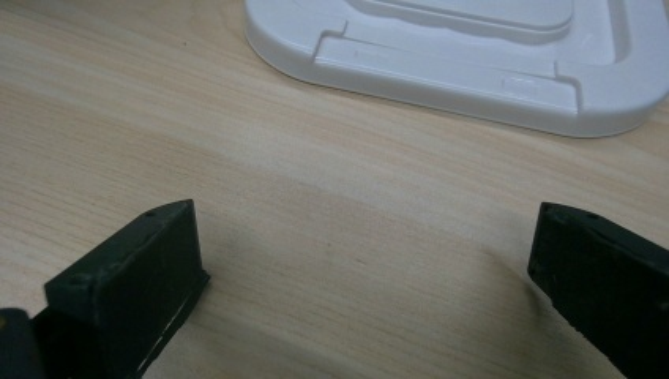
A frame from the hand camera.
**Question:** Which is farther away in this picture, the spot at pixel [63, 48] or the spot at pixel [265, 169]?
**Answer:** The spot at pixel [63, 48].

**Question:** need distance the spot at pixel [183, 89] to the lid near [474, 63]
**Answer:** 109 millimeters.

**Question:** Find the depth of the lid near [474, 63].
**Answer:** 127 millimeters.

**Question:** Which sits in front relative to the camera, the spot at pixel [240, 97] or the spot at pixel [336, 296]?
**Answer:** The spot at pixel [336, 296].

